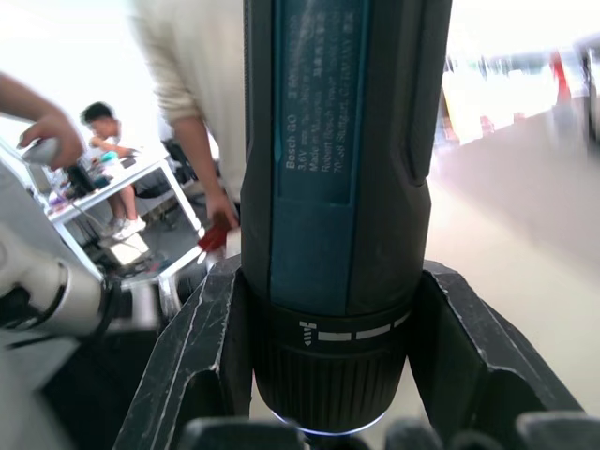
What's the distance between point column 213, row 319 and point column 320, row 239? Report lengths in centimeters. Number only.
2.3
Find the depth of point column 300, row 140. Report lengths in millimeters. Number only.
60
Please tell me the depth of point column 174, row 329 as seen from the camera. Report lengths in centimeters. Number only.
6.3
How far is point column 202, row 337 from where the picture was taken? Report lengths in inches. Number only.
2.4
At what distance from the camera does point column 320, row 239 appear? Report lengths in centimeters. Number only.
6.3
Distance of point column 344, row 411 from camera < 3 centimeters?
nope
